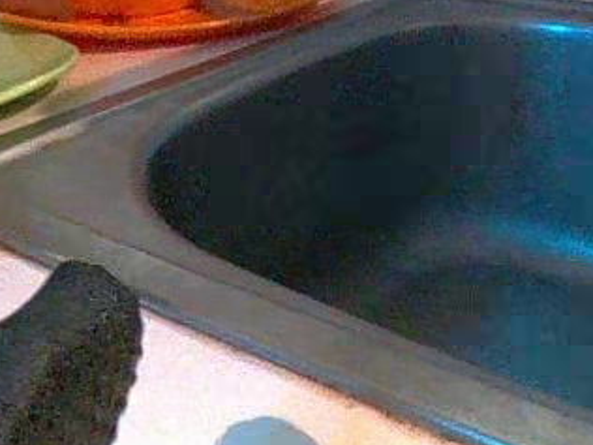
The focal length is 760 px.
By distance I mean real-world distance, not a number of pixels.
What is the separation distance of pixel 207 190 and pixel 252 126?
0.046 meters

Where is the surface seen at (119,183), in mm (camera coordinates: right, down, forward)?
(-63, -14, 273)

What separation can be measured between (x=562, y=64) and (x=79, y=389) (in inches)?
17.48

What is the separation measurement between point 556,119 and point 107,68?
27.5 centimetres

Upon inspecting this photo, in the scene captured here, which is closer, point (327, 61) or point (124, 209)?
point (124, 209)

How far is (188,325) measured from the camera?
7.41 inches

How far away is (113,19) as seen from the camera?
1.559ft

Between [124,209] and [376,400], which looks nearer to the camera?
[376,400]

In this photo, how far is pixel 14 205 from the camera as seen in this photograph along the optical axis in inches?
10.06

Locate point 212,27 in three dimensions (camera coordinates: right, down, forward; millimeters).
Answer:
(-46, -108, 425)

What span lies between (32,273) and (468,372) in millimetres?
127

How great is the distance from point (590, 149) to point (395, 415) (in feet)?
1.207

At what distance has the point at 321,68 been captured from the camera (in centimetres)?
42.1

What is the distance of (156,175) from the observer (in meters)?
0.312

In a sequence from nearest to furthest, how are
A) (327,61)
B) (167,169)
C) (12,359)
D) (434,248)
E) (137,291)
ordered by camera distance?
(12,359) → (137,291) → (167,169) → (327,61) → (434,248)

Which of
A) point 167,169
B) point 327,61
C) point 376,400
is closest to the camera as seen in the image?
point 376,400

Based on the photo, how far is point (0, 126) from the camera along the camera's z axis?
32.2cm

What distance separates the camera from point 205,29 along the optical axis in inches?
16.83

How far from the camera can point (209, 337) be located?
18.4cm

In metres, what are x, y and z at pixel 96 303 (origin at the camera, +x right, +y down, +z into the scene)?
(-0.023, 0.009, 0.090)

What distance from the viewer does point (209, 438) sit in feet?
0.501

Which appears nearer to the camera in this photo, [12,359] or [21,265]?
[12,359]

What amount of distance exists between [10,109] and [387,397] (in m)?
0.246
